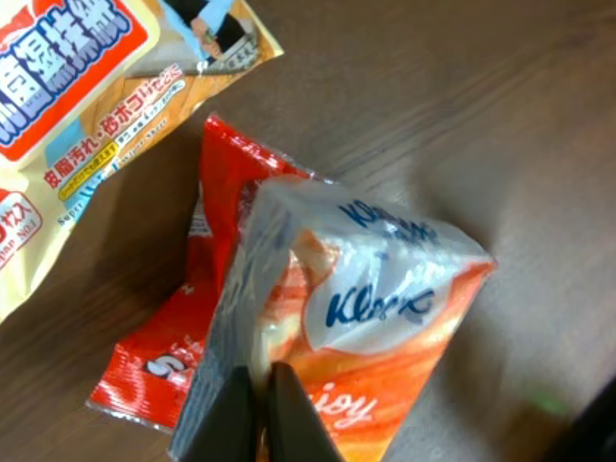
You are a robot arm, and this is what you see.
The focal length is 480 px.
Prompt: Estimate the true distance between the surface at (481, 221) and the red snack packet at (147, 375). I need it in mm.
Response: 274 millimeters

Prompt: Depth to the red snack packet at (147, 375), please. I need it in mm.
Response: 212 millimeters

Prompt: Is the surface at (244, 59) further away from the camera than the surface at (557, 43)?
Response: no

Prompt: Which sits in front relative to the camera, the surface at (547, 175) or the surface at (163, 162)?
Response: the surface at (163, 162)

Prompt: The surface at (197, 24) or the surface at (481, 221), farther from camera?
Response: the surface at (481, 221)

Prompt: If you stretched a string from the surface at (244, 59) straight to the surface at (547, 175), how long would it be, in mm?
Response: 288 millimeters

